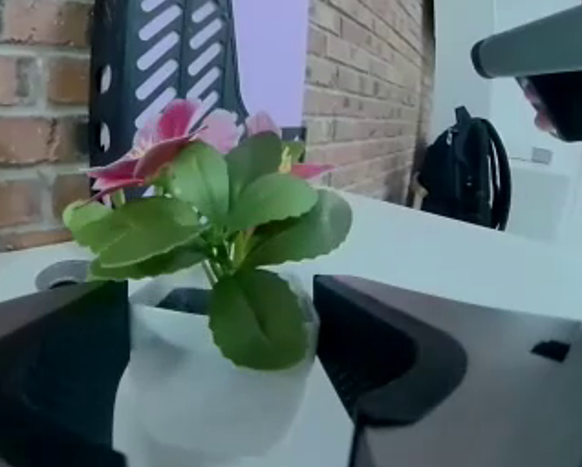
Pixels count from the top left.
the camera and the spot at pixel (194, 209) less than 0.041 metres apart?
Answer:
No
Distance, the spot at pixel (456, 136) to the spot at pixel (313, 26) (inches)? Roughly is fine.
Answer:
24 inches
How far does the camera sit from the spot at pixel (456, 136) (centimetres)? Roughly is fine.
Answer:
80 centimetres
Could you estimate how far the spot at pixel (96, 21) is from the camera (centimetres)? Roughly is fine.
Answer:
16 centimetres
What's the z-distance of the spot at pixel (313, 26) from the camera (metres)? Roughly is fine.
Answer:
0.43 metres
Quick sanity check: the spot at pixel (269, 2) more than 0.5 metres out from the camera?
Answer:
No
